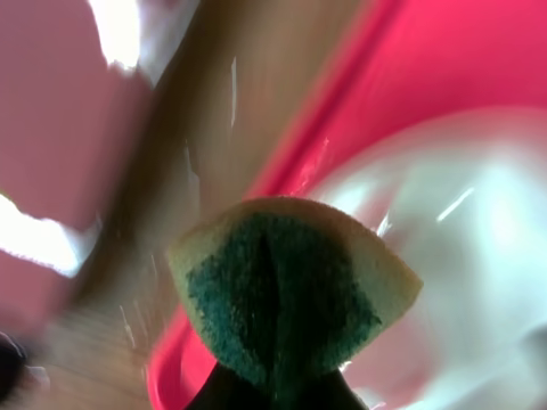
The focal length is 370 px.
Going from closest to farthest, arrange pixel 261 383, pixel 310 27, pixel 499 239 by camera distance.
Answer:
1. pixel 261 383
2. pixel 310 27
3. pixel 499 239

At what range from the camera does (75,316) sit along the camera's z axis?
173 millimetres

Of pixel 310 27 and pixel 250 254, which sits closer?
pixel 250 254

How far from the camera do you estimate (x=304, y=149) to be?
0.490ft

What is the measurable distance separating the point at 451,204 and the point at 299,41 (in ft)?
0.306

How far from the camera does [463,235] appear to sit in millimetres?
162

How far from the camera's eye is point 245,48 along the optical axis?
13.8 cm

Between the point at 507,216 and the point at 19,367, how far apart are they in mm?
233

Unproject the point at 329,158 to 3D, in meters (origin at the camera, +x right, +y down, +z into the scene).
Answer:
(0.023, -0.019, 0.151)

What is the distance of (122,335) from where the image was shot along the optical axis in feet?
0.581

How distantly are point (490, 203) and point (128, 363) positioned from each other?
0.611 feet

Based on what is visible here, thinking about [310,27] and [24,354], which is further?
[24,354]

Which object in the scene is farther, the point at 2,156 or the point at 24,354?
the point at 24,354

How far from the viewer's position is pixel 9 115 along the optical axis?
14.1 cm

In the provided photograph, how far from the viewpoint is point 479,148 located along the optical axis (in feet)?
0.497

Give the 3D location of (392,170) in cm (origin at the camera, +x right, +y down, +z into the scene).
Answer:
(5.0, -1.4, 15.3)

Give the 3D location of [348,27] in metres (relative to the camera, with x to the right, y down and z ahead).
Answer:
(0.028, -0.066, 0.137)

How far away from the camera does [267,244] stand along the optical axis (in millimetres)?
70

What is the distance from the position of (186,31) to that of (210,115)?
0.102ft

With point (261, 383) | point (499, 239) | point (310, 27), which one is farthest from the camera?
point (499, 239)

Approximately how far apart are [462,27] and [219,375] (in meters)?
0.144

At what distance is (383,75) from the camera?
0.141 m

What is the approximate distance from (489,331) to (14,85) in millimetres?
230
